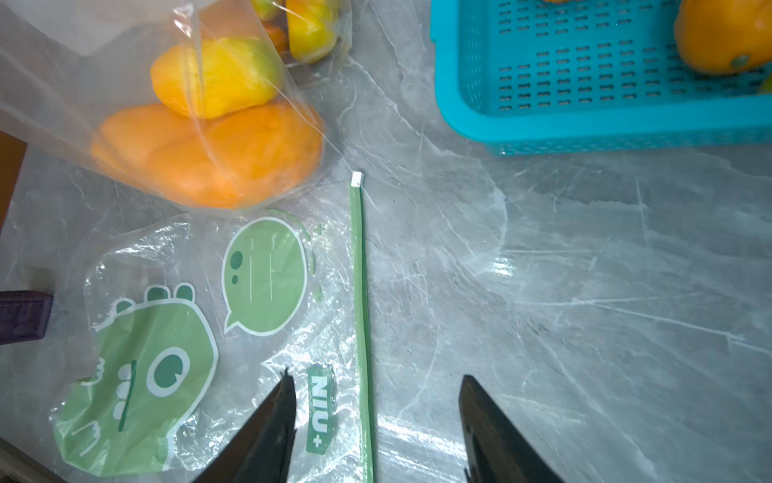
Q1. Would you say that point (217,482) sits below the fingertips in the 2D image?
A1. Yes.

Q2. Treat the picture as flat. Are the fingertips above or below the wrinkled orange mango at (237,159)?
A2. Below.

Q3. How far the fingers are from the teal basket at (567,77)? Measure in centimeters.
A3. 27.4cm.

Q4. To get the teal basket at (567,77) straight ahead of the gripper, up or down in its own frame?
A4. Up.

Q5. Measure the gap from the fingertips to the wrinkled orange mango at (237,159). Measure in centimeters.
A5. 20.5cm.

